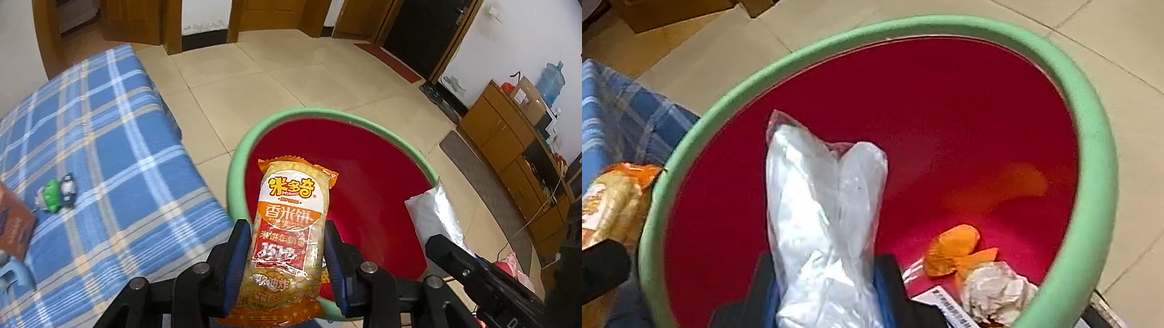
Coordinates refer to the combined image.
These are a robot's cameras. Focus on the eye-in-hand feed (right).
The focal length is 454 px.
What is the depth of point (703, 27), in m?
1.864
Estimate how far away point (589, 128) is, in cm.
34.9
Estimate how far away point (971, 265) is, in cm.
39.3
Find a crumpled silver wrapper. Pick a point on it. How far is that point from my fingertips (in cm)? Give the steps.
Where the fingertips would meet: pixel (829, 277), depth: about 12.9 cm
Crumpled silver wrapper: pixel (824, 238), depth: about 10.9 cm
Forward = object depth - fingertip depth = 10.9 - 12.9 = -2.0 cm
Right of the fingertips: about -0.1 cm
Down from the fingertips: about -1.6 cm
Distance = sqrt(forward^2 + right^2 + down^2) = sqrt((-2.0)^2 + (-0.1)^2 + (-1.6)^2) = 2.6 cm
